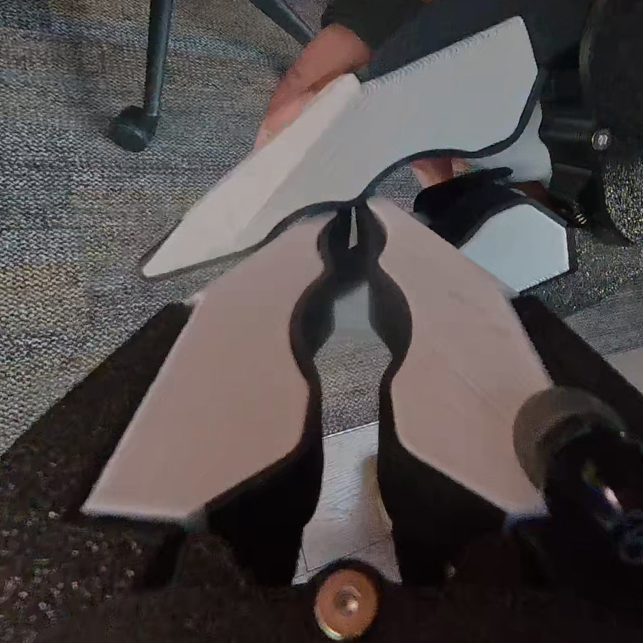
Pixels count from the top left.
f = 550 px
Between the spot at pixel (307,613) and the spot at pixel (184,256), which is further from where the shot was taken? The spot at pixel (184,256).
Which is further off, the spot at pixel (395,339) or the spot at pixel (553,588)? The spot at pixel (395,339).
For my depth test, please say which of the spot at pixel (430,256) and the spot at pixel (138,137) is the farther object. The spot at pixel (138,137).
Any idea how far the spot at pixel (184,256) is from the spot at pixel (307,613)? 3.3 in.
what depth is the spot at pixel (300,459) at 2.9 in.
